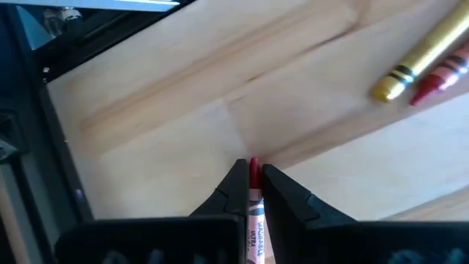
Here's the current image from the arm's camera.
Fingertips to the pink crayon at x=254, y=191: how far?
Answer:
0.6in
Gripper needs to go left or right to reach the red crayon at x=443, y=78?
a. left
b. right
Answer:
b.
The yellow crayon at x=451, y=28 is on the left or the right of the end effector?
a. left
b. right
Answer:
b.
